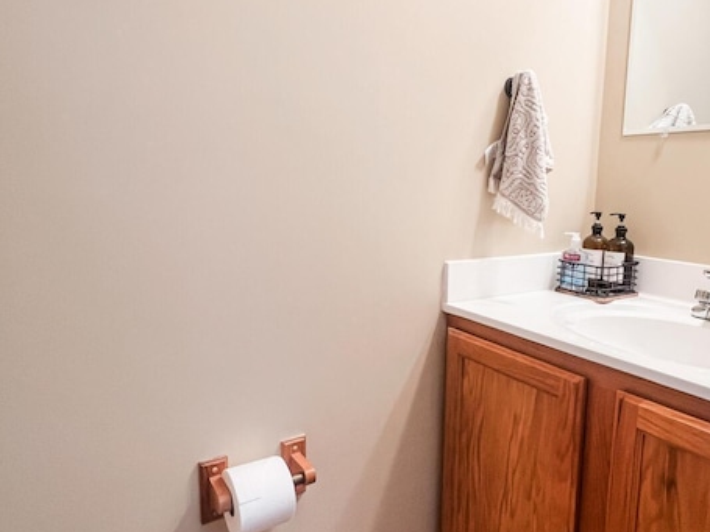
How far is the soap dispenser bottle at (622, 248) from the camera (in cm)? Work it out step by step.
Edges: (614, 213), (630, 292)
Real size ≈ 23.8 cm
Size in the image = √((630 − 614)² + (292 − 213)²) = 81 px
Focal length ≈ 530 px
Distance from the camera = focal length × real size ÷ size in the image = 530 × 23.8 ÷ 81 = 155.7 cm
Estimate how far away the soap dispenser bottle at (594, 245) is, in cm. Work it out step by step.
Edges: (598, 211), (590, 280)
Real size ≈ 20.3 cm
Size in the image = √((598 − 590)² + (280 − 211)²) = 69 px
Distance from the camera = focal length × real size ÷ size in the image = 530 × 20.3 ÷ 69 = 155.9 cm
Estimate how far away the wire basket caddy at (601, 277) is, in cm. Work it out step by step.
Edges: (556, 271), (637, 279)
Real size ≈ 23.3 cm
Size in the image = √((637 − 556)² + (279 − 271)²) = 81 px
Distance from the camera = focal length × real size ÷ size in the image = 530 × 23.3 ÷ 81 = 152.5 cm
